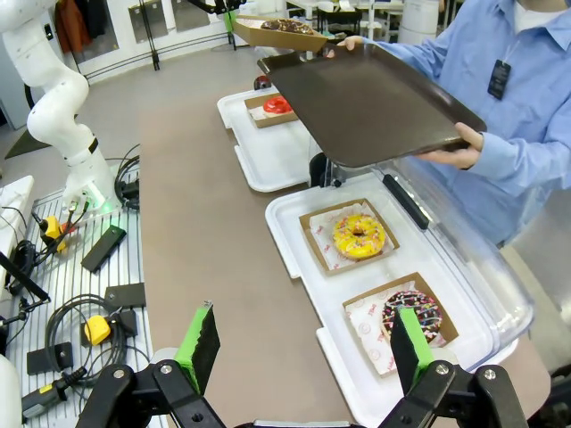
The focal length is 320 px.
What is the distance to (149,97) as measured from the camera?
294.7 centimetres

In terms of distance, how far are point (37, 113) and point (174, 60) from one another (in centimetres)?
365.6

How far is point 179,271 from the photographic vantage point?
0.566m

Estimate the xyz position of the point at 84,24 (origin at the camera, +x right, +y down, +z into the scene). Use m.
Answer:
(-2.462, -2.413, 2.853)

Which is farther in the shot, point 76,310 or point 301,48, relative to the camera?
point 76,310

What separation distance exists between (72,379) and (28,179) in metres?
0.834

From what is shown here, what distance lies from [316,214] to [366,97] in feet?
0.767

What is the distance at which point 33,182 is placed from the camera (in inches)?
37.16

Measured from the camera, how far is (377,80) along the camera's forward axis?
0.573m

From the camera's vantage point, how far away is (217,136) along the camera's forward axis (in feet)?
2.742

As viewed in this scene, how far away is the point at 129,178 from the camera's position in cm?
94.9

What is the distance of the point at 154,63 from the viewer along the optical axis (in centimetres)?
353.4

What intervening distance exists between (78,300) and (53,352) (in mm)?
147

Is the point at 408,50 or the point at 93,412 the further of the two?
the point at 408,50

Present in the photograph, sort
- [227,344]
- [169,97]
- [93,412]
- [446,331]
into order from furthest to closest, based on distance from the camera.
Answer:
[169,97] → [227,344] → [446,331] → [93,412]

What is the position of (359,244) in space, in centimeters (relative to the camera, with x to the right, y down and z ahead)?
(12.6, 3.8, 53.8)

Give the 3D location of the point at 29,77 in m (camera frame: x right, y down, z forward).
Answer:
(-0.619, -0.350, 0.544)

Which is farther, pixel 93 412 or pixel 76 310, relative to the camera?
pixel 76 310

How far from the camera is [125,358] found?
0.589 metres

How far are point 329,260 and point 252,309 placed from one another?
158 millimetres

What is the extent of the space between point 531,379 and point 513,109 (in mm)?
475

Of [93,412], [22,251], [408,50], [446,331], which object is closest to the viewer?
[93,412]

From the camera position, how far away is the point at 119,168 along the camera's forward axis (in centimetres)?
95.6
